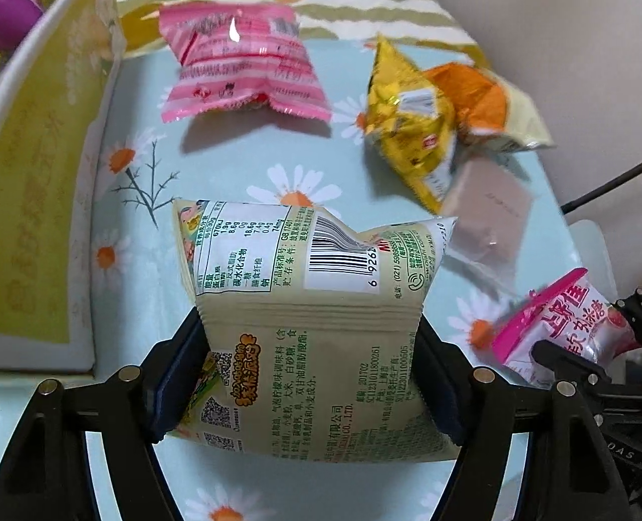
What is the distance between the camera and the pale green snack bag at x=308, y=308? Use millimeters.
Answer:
85 millimeters.
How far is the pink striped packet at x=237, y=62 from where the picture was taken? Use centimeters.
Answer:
15.5 centimeters.
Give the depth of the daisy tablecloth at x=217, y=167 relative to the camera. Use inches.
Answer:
7.5 inches.
